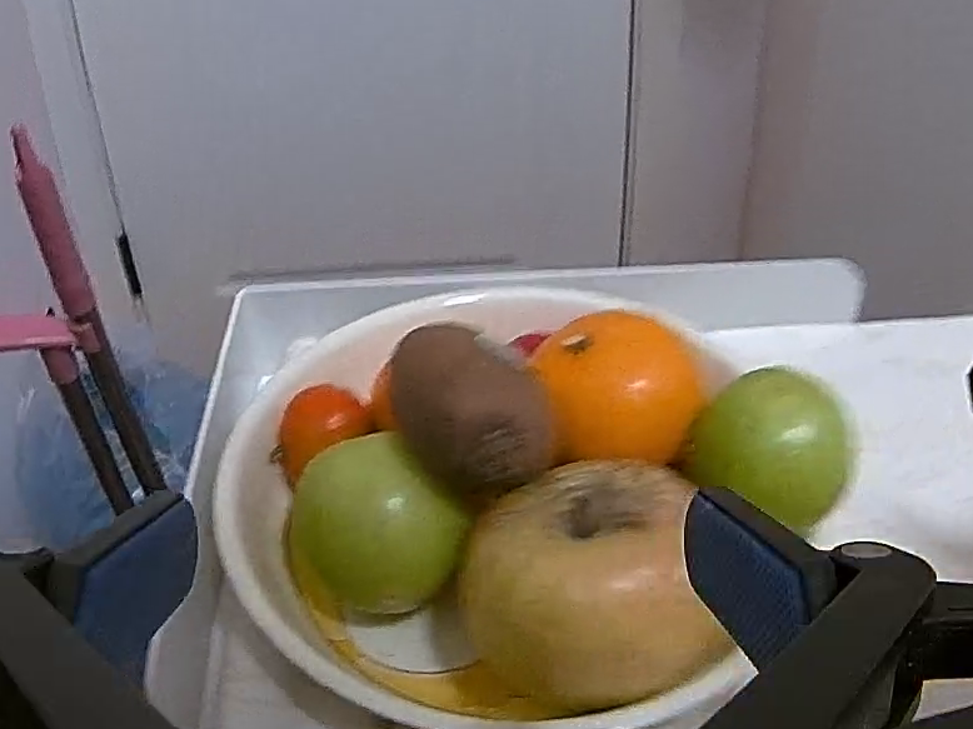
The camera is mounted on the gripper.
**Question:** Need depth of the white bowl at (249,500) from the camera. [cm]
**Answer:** The white bowl at (249,500) sits about 30.3 cm away.

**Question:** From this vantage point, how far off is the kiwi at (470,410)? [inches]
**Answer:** Roughly 9.9 in.

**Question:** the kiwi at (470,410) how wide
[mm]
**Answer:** Best guess: 39 mm.

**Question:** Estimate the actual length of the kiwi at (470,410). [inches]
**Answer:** around 2.2 in

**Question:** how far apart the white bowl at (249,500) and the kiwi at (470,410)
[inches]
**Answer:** The distance is about 3.8 in.

